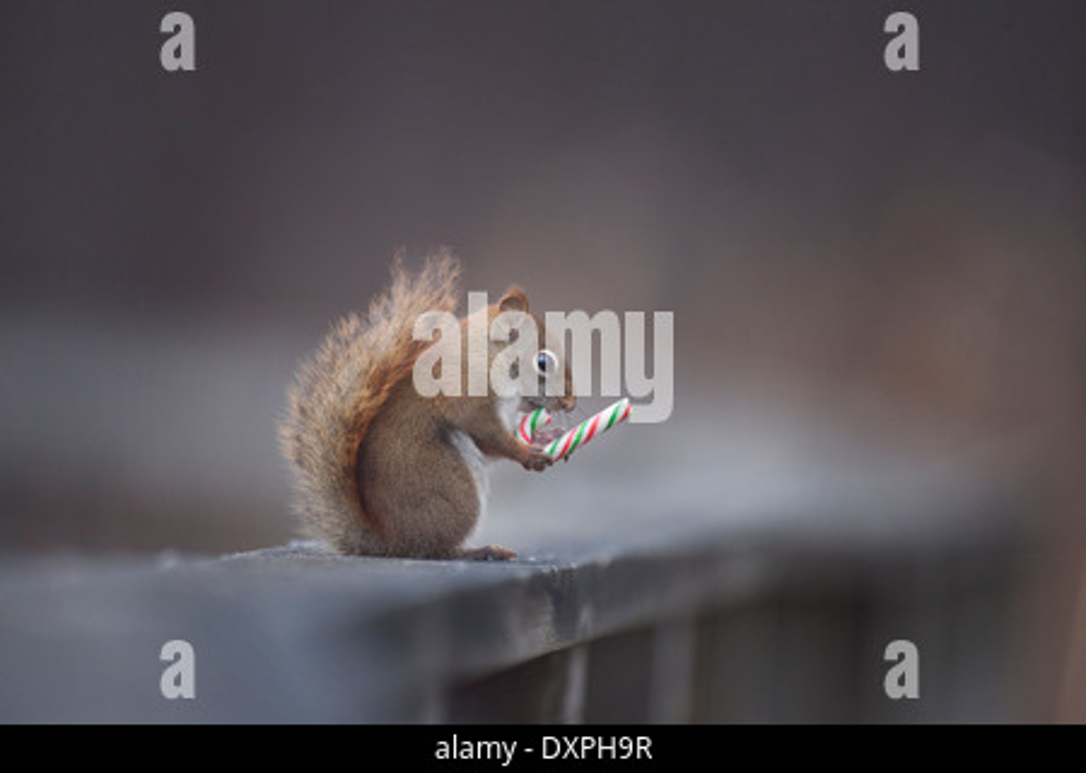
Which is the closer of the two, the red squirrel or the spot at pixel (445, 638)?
the spot at pixel (445, 638)
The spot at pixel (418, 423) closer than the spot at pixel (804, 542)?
yes
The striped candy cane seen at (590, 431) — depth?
741 mm
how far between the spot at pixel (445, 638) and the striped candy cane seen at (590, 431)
146 mm
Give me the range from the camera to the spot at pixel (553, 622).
686 mm
